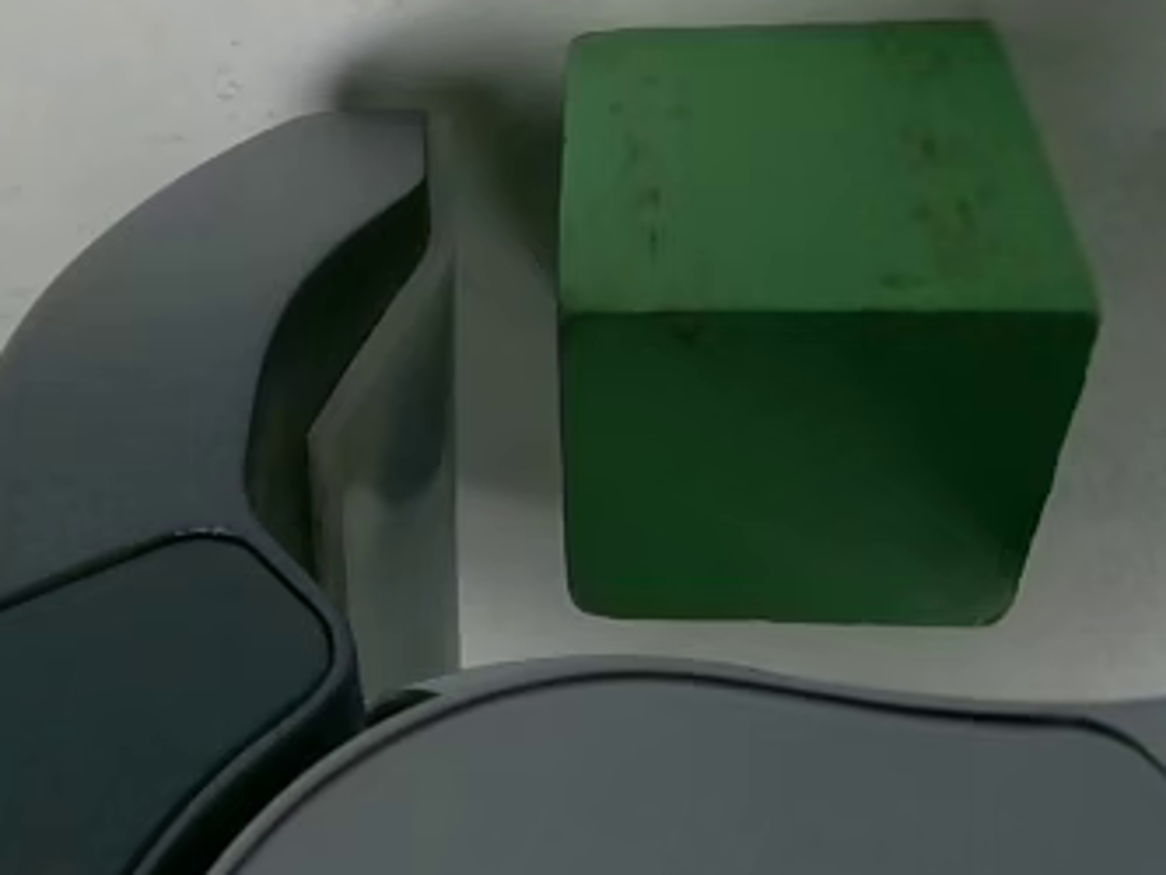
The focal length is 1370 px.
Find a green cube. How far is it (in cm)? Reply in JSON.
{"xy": [796, 316], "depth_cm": 9.7}
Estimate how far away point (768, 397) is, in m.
0.10
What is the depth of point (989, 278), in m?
0.10
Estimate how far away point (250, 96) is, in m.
0.14
